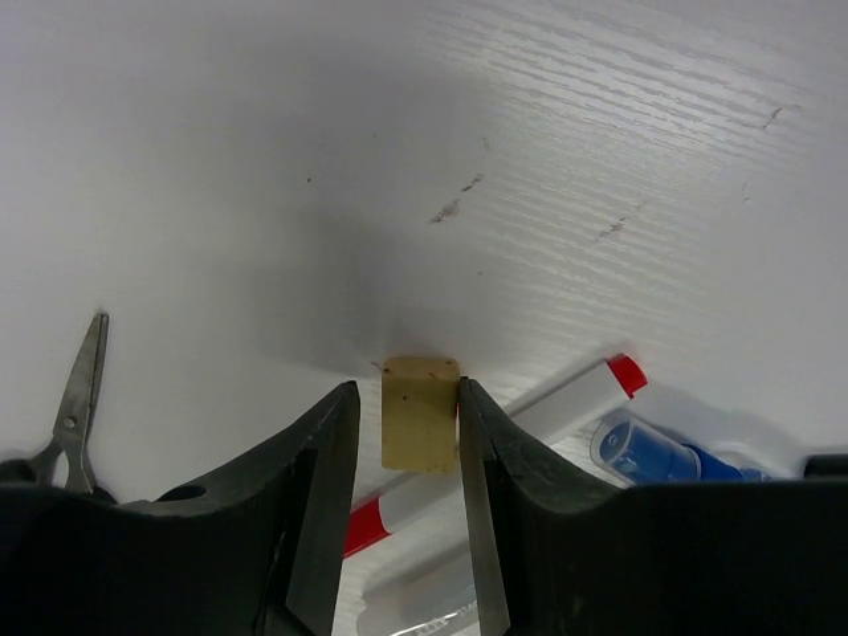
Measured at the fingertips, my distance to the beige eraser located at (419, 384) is 0.5 cm.
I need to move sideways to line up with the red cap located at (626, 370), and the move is 6.2 cm to the right.
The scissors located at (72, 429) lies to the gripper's left.
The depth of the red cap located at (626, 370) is 14.9 cm.
